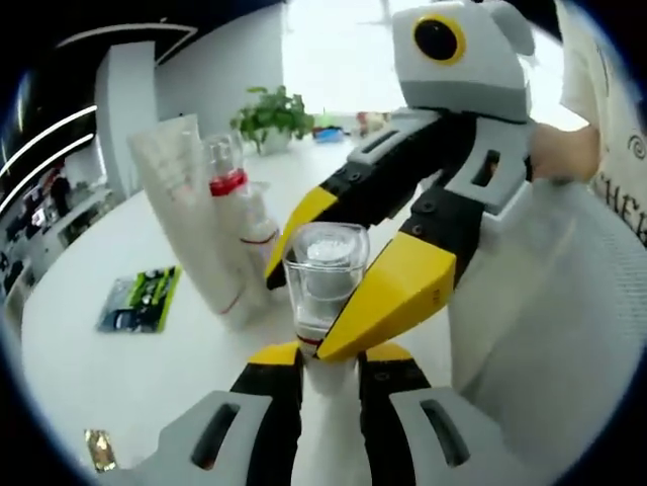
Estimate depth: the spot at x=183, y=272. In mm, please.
Around 256 millimeters.

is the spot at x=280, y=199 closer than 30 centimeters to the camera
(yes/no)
No.

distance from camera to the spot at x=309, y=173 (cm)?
Around 59 centimeters.

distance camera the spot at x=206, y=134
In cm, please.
Around 237 centimeters.

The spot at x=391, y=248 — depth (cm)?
Around 6 centimeters.

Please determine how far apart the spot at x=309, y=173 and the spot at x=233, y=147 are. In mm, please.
Around 453 millimeters.

